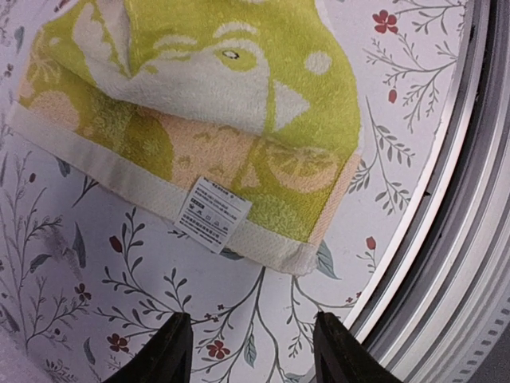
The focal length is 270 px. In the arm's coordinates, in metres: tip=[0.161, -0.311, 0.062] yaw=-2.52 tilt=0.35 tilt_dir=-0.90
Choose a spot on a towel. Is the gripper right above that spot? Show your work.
Towel: at (156, 95)
Spot straight below the gripper: (255, 268)
Offset right in the image ≈ -0.043 m
Offset up in the image ≈ 0.091 m
Image right, in the arm's axes = (cos(yaw), sin(yaw)) = (cos(-2.52), sin(-2.52)) = (-0.813, -0.582)
Image up, in the arm's axes = (-sin(yaw), cos(yaw)) = (0.582, -0.813)
Move = offset right × image right + offset up × image up = -0.043 × (-0.813, -0.582) + 0.091 × (0.582, -0.813) = (0.088, -0.049) m
Target = tip + move = (0.161, -0.311) + (0.088, -0.049) = (0.249, -0.360) m
Length of the move = √(0.088² + (-0.049)²) = 0.101 m
Lined up (within 0.02 m)? 0.101 ≥ 0.02, so no
